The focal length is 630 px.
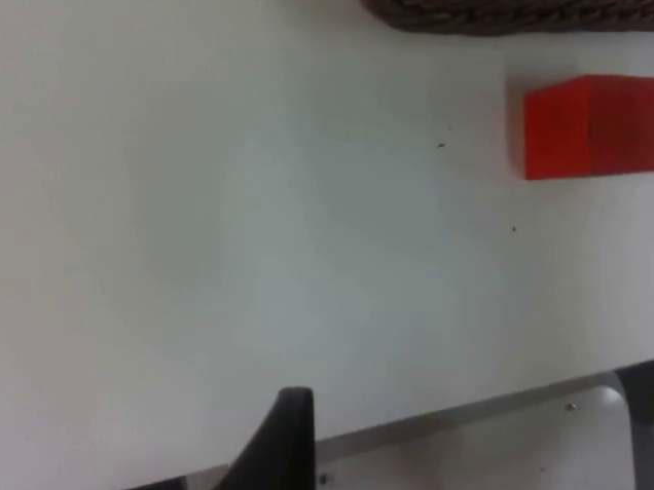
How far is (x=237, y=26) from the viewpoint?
307 mm

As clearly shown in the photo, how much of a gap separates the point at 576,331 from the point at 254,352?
0.195 meters

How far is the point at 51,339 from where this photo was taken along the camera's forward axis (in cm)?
28.1

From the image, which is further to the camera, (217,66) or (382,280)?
(382,280)

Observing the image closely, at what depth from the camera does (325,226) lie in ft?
1.060

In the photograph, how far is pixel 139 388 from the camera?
294 millimetres

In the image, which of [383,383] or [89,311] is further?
[383,383]

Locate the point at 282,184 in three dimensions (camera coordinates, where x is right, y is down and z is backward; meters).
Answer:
(-0.022, -0.030, -0.315)

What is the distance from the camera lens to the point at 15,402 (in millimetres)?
277

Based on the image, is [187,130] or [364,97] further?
[364,97]

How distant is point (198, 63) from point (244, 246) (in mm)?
89

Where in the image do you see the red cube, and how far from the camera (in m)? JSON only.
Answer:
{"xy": [589, 126], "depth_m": 0.317}

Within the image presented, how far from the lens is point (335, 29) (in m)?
0.324

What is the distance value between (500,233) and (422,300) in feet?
0.200

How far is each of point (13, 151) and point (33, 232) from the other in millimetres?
36

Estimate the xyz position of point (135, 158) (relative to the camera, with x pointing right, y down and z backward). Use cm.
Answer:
(-8.8, -4.0, -29.2)

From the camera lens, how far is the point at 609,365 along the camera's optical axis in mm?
383

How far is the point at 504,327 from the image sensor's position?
0.359m
